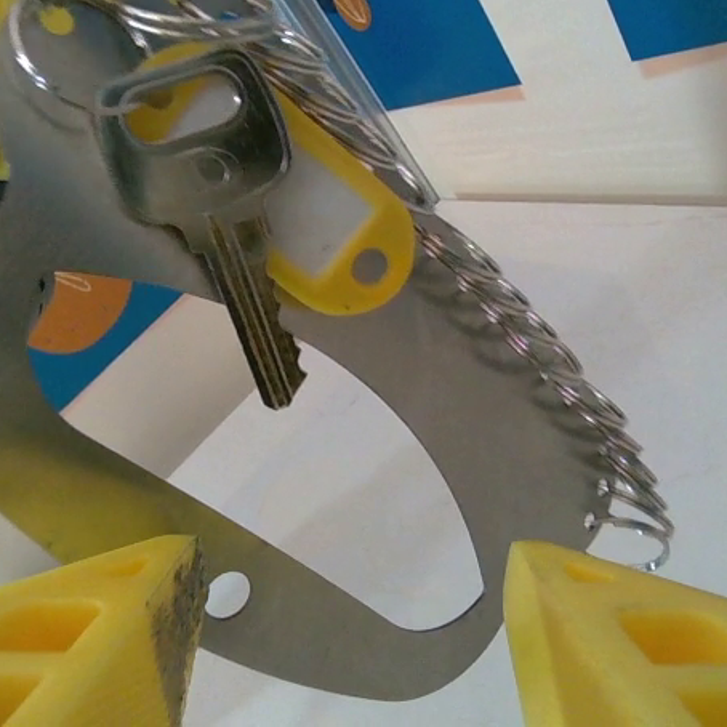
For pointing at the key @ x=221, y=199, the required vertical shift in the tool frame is up.
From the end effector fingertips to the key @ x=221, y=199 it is 5.7 cm.
